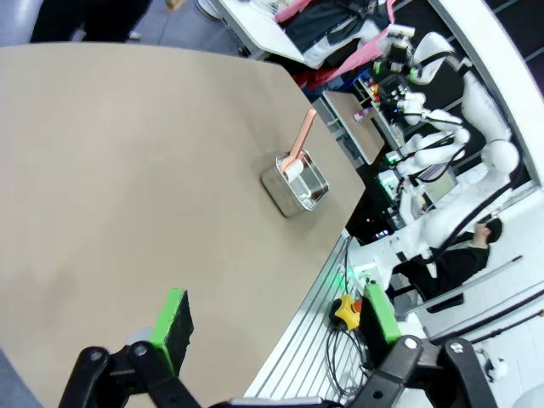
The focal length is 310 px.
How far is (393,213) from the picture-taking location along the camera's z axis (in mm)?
2080

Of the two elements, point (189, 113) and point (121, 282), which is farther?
point (189, 113)

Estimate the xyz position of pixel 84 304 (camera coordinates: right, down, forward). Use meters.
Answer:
(-0.190, 0.098, 0.264)

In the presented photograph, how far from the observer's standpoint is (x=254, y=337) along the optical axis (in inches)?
16.37

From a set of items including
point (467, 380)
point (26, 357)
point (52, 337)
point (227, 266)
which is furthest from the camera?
point (227, 266)

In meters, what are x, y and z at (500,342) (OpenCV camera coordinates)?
(2.225, 1.296, 2.206)

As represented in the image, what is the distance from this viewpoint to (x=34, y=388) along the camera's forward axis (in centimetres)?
18.0

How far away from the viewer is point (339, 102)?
2186 mm

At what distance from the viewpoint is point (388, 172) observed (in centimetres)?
209.0

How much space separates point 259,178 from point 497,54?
4.71 meters

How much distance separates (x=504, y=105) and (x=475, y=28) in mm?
1222

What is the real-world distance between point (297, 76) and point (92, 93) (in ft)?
6.58

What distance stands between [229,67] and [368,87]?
3956mm

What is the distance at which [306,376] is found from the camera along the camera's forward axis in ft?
2.14

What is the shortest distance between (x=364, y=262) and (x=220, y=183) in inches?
28.18

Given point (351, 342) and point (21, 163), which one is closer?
point (21, 163)

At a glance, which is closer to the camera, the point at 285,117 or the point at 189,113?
the point at 189,113

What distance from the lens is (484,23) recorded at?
10.142ft

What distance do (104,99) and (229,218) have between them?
278 mm

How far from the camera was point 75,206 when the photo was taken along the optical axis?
0.994 feet

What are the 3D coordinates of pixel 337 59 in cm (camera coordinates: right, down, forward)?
(45.2, -102.0, 190.3)

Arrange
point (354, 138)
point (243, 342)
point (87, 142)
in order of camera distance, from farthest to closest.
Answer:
point (354, 138)
point (243, 342)
point (87, 142)

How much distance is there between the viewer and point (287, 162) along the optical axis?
625 millimetres
